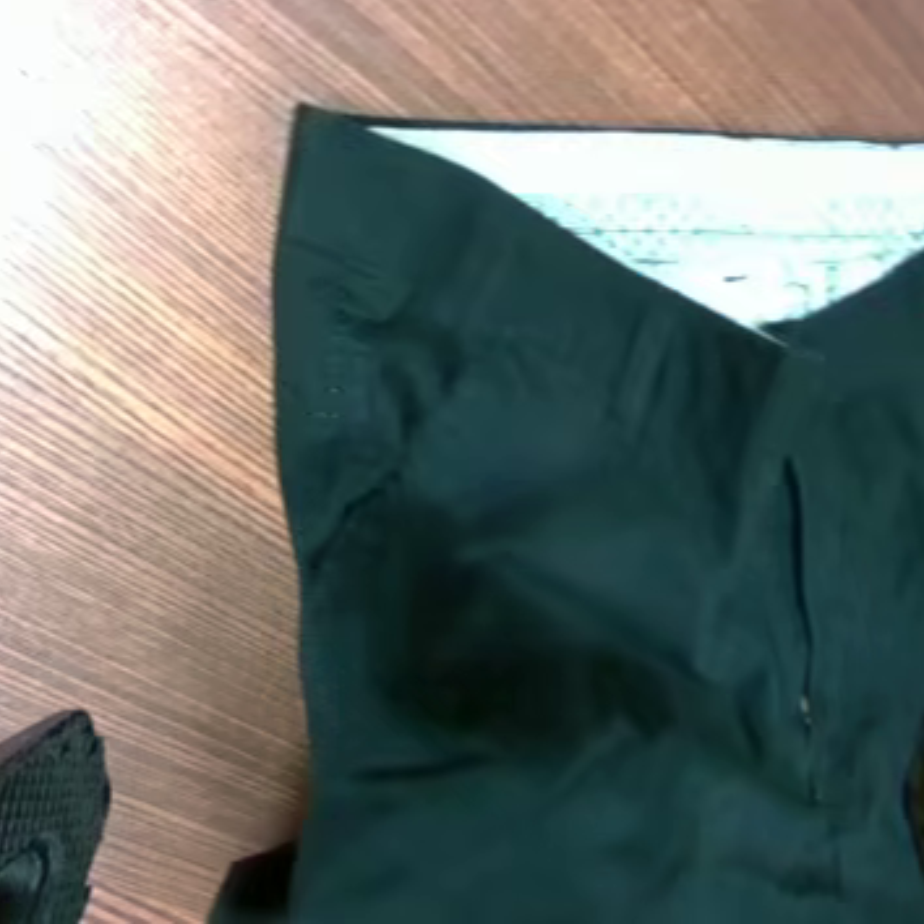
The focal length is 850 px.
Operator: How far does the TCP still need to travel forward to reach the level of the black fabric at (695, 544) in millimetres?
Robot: Roughly 197 millimeters
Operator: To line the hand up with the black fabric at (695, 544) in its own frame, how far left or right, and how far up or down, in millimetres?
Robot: Right: 67 millimeters / down: 96 millimeters
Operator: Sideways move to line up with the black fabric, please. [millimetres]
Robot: Right: 67 millimeters
